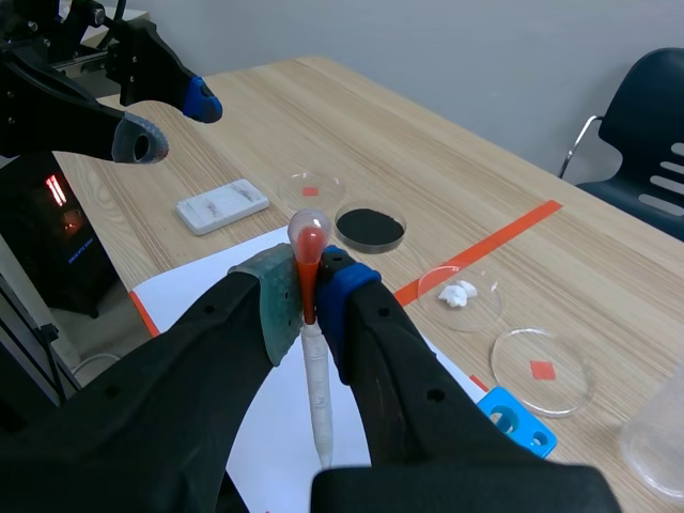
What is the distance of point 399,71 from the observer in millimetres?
1198

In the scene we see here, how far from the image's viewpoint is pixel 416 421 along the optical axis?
0.201ft

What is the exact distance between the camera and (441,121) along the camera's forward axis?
0.777m

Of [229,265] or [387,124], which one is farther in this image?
[387,124]

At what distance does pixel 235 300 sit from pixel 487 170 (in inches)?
24.97

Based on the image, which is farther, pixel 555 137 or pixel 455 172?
pixel 555 137

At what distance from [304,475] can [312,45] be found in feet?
4.007

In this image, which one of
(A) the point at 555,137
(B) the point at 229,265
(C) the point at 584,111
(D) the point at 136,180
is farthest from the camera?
(A) the point at 555,137

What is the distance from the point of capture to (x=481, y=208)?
0.583 meters

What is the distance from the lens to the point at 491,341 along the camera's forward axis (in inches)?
16.44

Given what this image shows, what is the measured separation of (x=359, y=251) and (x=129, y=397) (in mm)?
445

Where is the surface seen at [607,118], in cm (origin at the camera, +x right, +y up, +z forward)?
(61.7, 32.5, 98.5)

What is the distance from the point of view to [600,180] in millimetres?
1153

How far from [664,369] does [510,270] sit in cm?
17.5

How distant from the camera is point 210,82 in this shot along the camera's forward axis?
0.845 metres

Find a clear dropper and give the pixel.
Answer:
(315, 385)

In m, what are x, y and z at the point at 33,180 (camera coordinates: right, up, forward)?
(-0.762, 0.180, 0.997)

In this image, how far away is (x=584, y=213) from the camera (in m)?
0.588
